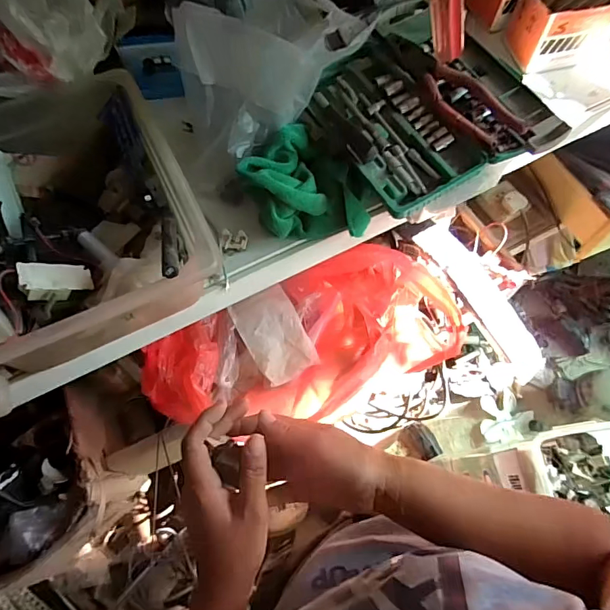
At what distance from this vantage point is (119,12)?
1.797 ft

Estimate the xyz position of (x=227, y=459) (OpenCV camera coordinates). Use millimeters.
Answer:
(-66, 131, 366)

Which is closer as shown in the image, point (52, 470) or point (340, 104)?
point (340, 104)

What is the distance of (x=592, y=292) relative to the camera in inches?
56.48

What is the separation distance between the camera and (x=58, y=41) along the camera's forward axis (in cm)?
47.1

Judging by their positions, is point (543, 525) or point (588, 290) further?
point (588, 290)

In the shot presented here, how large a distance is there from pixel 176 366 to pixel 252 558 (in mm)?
302

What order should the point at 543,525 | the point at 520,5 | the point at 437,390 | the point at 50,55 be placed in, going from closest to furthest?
the point at 543,525, the point at 50,55, the point at 520,5, the point at 437,390

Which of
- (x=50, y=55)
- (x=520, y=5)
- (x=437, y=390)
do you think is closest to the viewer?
(x=50, y=55)

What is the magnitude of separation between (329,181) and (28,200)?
0.370 meters

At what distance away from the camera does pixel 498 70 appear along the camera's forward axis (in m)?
0.508

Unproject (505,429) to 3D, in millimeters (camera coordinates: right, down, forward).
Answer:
(639, 396, 1372)

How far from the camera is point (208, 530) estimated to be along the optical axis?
340mm

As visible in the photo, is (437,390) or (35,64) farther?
(437,390)

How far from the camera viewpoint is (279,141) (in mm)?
492

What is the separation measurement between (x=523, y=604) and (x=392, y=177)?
15.21 inches

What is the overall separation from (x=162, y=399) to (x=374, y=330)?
320 mm

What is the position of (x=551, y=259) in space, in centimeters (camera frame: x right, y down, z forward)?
(75.8, -14.1, 132.9)

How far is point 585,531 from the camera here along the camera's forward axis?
1.107ft

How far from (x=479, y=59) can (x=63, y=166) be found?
53.5 cm

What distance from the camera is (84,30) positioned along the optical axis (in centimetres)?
50.5

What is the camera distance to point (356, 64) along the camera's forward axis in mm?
530

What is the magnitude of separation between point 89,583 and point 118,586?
79 millimetres
